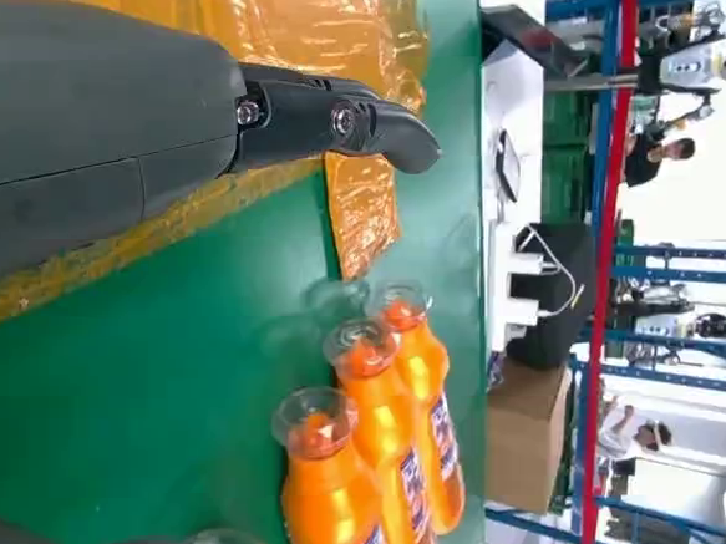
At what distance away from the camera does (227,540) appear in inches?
12.57

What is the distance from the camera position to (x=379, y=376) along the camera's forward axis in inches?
17.66

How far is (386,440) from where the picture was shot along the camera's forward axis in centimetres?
45.1

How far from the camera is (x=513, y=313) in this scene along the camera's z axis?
975 millimetres
